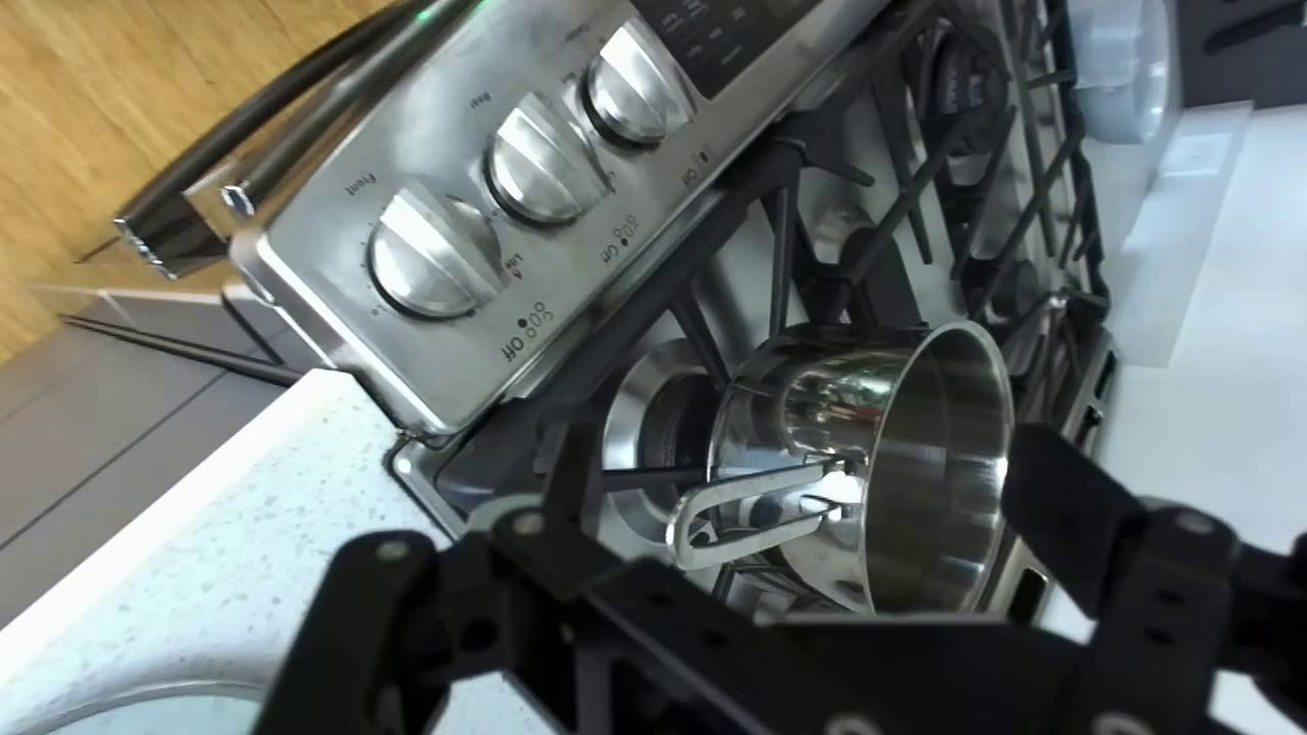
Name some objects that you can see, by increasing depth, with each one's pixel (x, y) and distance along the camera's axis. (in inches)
- stainless steel gas stove: [561, 213], 13.1 in
- stainless steel saucepan: [762, 412], 14.6 in
- clear plastic container: [1123, 47], 30.9 in

